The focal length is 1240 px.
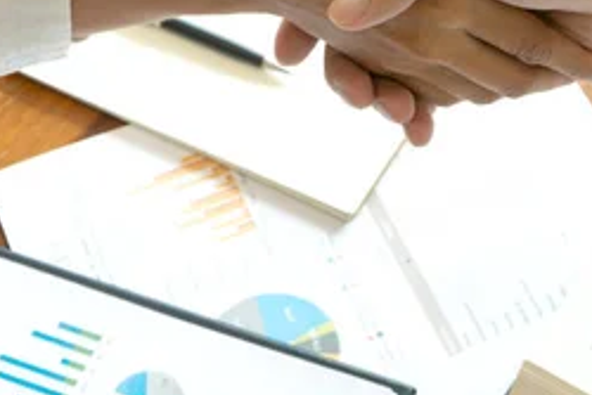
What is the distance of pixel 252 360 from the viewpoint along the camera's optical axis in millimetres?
801

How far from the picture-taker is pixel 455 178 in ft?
2.94

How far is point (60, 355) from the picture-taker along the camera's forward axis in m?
0.80

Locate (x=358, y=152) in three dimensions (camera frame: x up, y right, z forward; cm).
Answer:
(3, 5, 90)

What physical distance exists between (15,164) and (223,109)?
15cm

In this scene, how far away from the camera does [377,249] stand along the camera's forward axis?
2.82 ft

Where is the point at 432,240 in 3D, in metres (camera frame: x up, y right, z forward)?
(-0.03, 0.09, 0.86)

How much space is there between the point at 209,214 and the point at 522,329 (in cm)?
23

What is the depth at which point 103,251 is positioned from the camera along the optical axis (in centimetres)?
85

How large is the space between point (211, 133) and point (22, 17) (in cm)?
16

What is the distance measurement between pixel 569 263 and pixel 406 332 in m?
0.13

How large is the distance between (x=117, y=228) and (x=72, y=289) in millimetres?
58

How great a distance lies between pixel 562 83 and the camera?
92 cm

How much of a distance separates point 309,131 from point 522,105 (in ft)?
0.54

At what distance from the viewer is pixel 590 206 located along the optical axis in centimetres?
87

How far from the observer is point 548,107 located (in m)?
0.93

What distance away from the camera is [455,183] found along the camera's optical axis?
0.89 meters

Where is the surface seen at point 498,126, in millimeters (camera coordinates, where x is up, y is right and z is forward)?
(53, 152, 926)
